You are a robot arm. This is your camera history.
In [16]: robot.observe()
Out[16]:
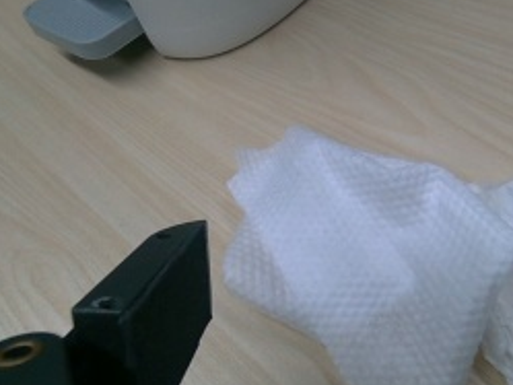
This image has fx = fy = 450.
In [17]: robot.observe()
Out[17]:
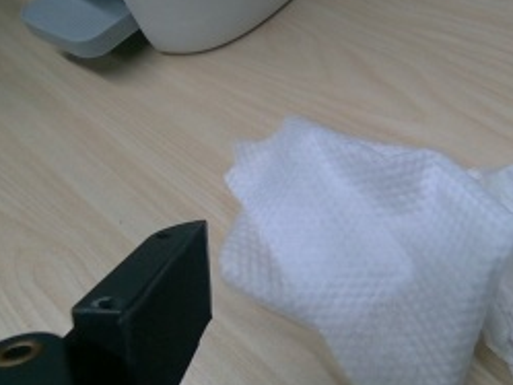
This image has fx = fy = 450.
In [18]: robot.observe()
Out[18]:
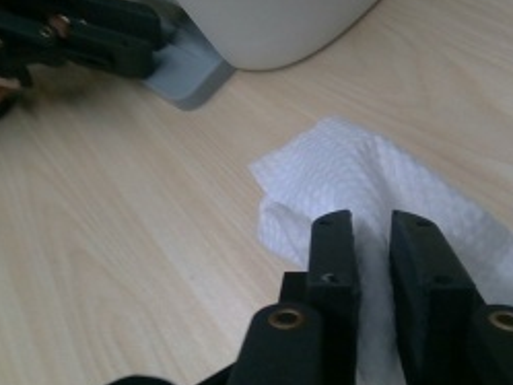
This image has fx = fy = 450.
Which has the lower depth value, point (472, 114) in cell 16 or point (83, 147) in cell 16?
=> Looks like point (472, 114) in cell 16.
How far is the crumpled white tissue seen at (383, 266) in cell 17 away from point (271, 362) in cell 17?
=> Best guess: 5.4 cm.
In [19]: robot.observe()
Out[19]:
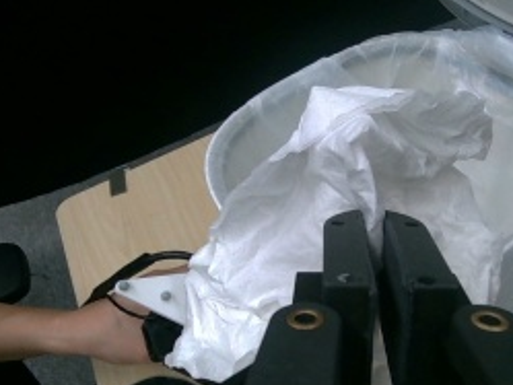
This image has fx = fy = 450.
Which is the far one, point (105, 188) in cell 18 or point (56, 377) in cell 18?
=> Probably point (105, 188) in cell 18.
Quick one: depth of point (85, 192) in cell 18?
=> Maybe 25.8 cm.
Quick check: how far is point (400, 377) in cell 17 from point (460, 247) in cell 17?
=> Just about 4.7 cm.
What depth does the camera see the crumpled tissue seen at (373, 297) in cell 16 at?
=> Looks like 15.6 cm.
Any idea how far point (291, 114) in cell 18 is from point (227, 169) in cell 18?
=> I get 4.1 cm.
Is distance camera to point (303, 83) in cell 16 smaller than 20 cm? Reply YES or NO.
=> NO.
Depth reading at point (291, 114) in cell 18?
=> It's roughly 21.8 cm from the lens.
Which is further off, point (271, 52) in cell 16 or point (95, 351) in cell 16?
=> Looks like point (271, 52) in cell 16.
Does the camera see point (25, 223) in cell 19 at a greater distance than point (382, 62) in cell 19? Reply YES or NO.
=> YES.
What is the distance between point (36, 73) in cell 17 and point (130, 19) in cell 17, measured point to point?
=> Close to 7.9 cm.
